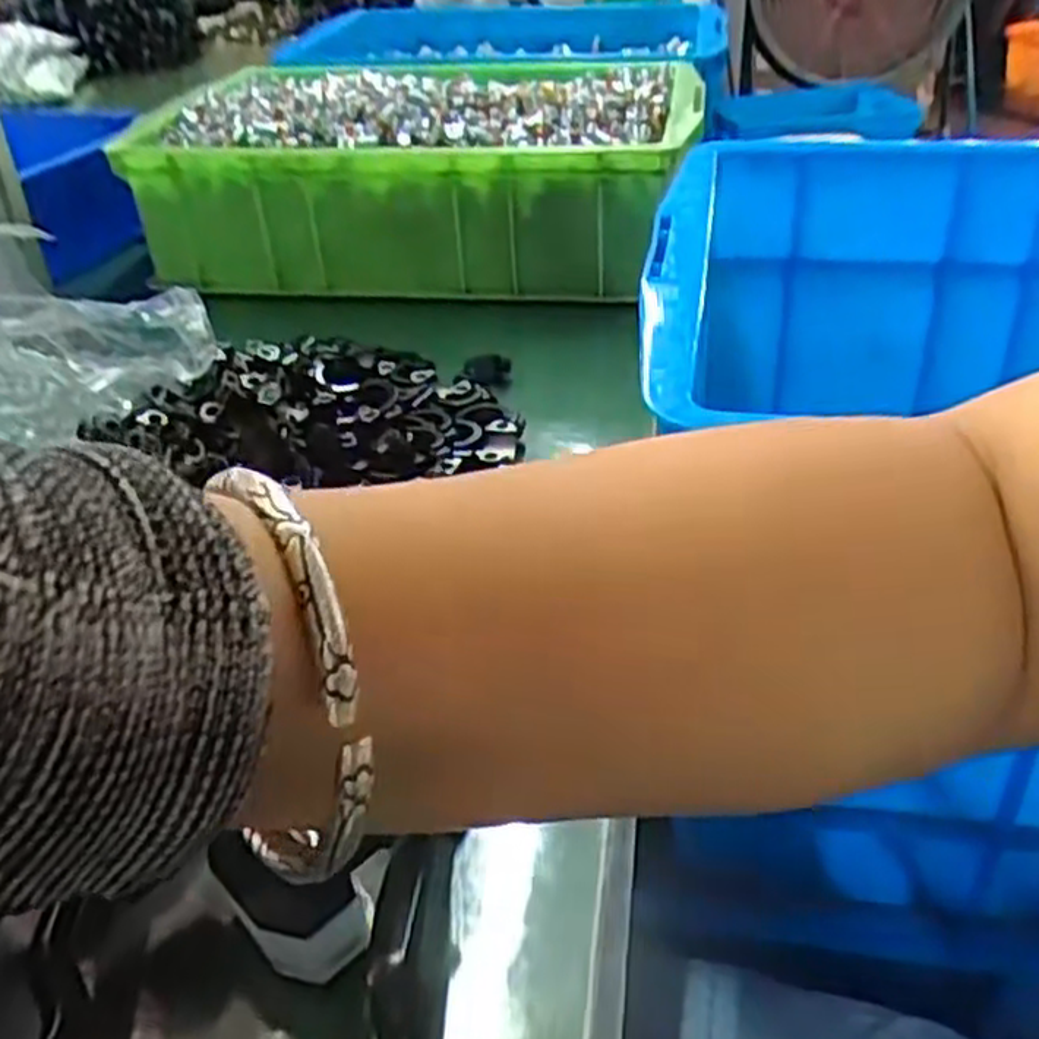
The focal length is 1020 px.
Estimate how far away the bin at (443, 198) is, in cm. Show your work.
Edges: (107, 157), (705, 120)
Physical span ~ 45.1 cm
Span in pixels = sqrt((705 - 107)**2 + (157 - 120)**2) = 599 px
Depth = focal length * physical span / span in pixels = 1020 * 45.1 / 599 = 76.8 cm
